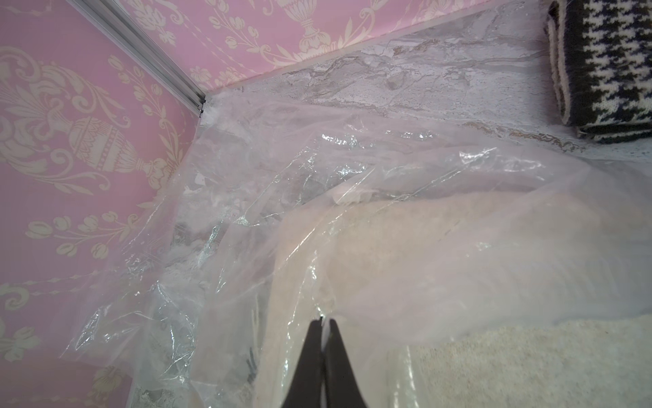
- 3D distance between the spot at pixel (119, 208) and the spot at pixel (207, 25): 35.0 cm.
- depth at the spot at pixel (468, 116): 30.9 cm.
- the spot at pixel (116, 284) → the spot at pixel (144, 318) length: 7.2 cm.
- the spot at pixel (207, 25) distance from lens: 42.7 cm.
